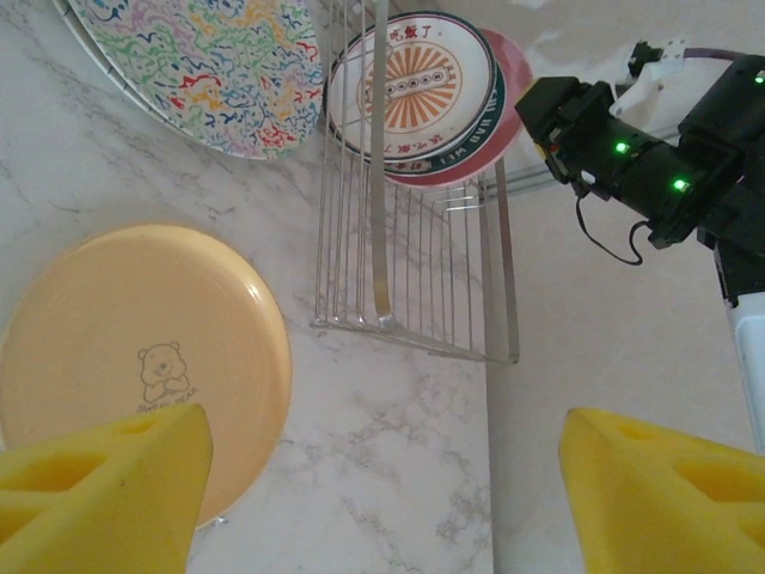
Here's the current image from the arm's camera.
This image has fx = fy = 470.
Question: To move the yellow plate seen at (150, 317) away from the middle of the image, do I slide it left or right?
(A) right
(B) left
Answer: (B) left

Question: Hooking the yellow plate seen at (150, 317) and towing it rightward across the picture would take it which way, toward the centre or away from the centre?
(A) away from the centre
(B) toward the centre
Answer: (B) toward the centre

